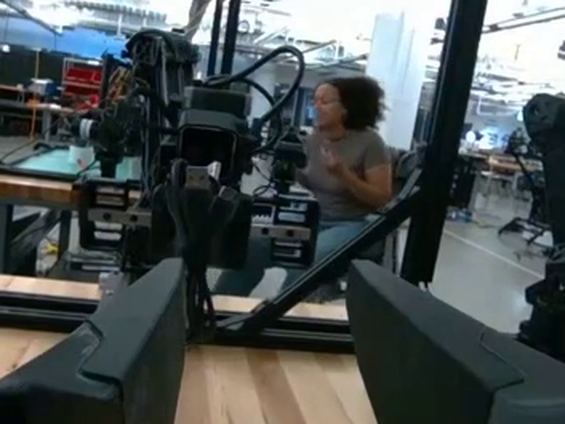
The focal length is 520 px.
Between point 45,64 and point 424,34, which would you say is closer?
point 424,34

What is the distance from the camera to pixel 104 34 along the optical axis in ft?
16.504

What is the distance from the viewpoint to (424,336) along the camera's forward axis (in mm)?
77

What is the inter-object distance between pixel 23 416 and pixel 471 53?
717 mm

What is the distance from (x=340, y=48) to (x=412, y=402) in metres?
5.274

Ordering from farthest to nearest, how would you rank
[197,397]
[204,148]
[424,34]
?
[424,34] → [197,397] → [204,148]

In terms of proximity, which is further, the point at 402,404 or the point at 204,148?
the point at 204,148

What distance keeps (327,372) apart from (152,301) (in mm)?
613

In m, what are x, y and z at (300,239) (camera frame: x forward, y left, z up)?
(0.413, -0.013, -0.021)

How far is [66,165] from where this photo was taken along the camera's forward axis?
188.6 cm

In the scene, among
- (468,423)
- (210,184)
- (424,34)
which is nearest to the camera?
(468,423)

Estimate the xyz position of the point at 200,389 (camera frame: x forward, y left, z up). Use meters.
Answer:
(0.569, 0.091, -0.195)

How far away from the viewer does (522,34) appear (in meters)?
4.960

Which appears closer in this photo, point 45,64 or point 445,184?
point 445,184

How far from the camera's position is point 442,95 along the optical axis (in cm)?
68.9

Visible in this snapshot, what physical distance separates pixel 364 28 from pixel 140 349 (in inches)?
207.59

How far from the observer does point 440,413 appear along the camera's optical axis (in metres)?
0.073

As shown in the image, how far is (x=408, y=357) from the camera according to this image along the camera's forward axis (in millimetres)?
81

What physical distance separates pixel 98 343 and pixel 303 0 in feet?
17.269

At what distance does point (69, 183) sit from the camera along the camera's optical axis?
1683 mm

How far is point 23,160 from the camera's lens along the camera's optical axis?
183.1 centimetres

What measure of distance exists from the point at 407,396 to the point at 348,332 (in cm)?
69.0

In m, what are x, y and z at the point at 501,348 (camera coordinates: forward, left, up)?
(0.072, -0.029, -0.018)
